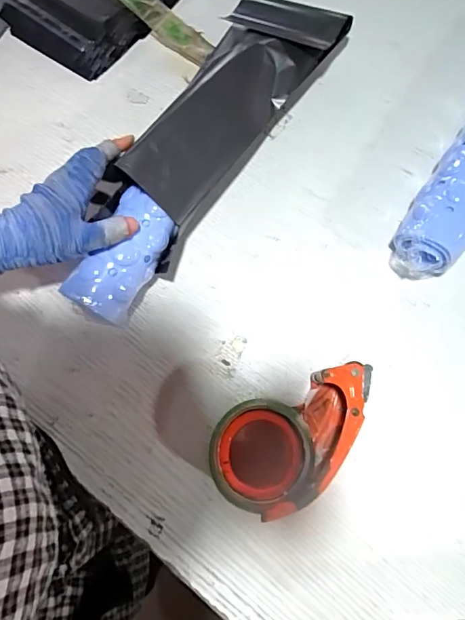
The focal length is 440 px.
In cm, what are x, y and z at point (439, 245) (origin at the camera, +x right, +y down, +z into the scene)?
(20.3, -6.4, 40.8)

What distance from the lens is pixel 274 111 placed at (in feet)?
1.677

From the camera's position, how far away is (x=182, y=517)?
0.429m

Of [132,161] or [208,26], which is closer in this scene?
[132,161]

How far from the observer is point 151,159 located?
0.423 meters

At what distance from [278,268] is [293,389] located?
131 millimetres

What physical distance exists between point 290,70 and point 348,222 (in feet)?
0.637

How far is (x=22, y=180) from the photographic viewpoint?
1.727 feet

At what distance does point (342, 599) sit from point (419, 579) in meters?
0.069

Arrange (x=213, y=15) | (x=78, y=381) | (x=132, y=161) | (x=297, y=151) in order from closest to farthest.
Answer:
(x=132, y=161), (x=78, y=381), (x=297, y=151), (x=213, y=15)

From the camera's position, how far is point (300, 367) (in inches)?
17.69

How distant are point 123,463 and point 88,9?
0.589 meters

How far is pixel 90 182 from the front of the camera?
1.354ft

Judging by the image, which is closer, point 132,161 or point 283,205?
point 132,161

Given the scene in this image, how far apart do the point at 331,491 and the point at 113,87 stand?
541 millimetres

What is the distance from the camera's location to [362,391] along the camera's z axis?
38.7 centimetres

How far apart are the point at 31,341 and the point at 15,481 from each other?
0.269 metres

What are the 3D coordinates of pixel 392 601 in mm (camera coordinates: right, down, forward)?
(139, 248, 400)

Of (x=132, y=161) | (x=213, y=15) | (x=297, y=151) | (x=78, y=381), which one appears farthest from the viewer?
(x=213, y=15)

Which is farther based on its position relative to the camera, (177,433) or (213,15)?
(213,15)

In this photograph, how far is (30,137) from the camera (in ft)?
1.775

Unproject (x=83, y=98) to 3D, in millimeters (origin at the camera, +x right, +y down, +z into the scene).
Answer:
(-193, -277, 552)

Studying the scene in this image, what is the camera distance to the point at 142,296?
1.578 ft
